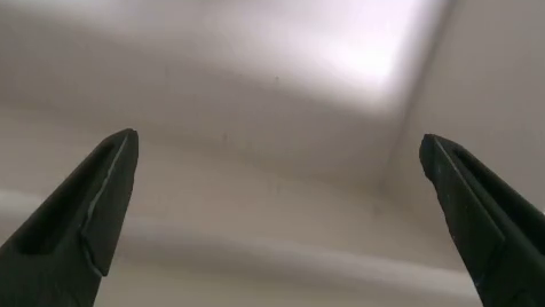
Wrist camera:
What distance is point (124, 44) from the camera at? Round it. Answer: 9 in
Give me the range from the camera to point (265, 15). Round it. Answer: 9 in
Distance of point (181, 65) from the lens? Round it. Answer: 10 in
